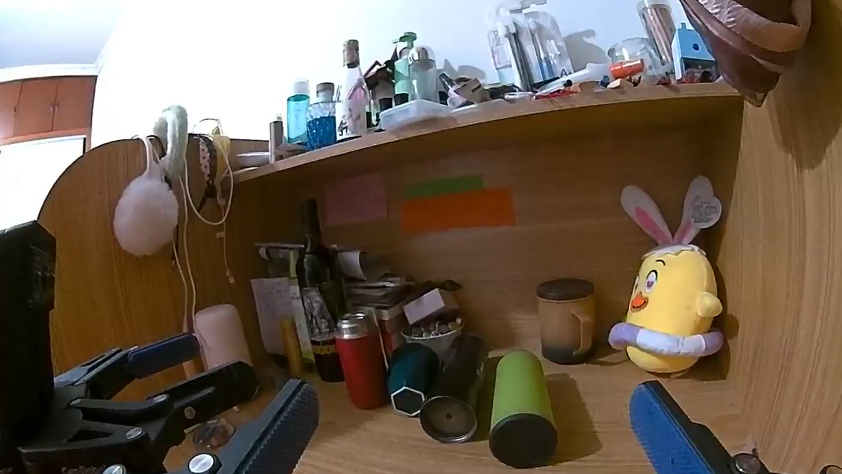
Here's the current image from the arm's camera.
A laser rangefinder at the camera fires one pulse that strikes both the brown mug and the tall green cup. Does the reflection off the brown mug come back later?
yes
If objects in the photo were listed from top to bottom, which of the brown mug or the tall green cup would come later?
the tall green cup
When painting this scene from back to front, would the brown mug be painted after the tall green cup?
no
Pushing it toward the image centre, which direction does the brown mug go: left or right?
left
